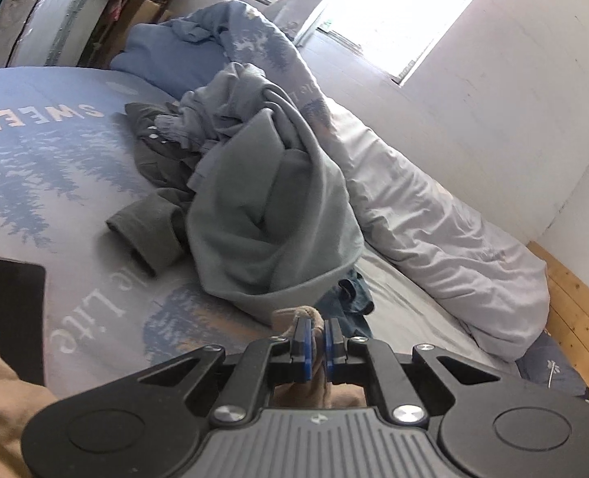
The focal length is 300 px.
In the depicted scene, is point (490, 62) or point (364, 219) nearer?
point (364, 219)

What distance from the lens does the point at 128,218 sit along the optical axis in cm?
24.0

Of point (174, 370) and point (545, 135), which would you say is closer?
point (174, 370)

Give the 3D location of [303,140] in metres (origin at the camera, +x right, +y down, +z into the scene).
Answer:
(0.009, -0.110, 0.327)

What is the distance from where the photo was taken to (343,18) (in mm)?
1154

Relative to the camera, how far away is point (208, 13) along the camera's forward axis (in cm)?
73.6

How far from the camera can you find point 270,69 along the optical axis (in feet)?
2.238

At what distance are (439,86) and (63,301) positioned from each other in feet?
4.808

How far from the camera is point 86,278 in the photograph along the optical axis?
0.647 feet

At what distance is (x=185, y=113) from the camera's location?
409mm

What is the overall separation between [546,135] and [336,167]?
1.520m

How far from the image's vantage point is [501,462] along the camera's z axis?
0.111 feet

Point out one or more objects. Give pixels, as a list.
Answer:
- printed bedcover (57,161)

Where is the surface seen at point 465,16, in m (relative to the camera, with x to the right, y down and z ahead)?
(0.776, -1.079, 0.976)

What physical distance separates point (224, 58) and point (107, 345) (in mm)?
845

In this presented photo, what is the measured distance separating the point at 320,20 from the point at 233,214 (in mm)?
1243

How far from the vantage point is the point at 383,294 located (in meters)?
0.521

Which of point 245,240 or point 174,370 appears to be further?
point 245,240
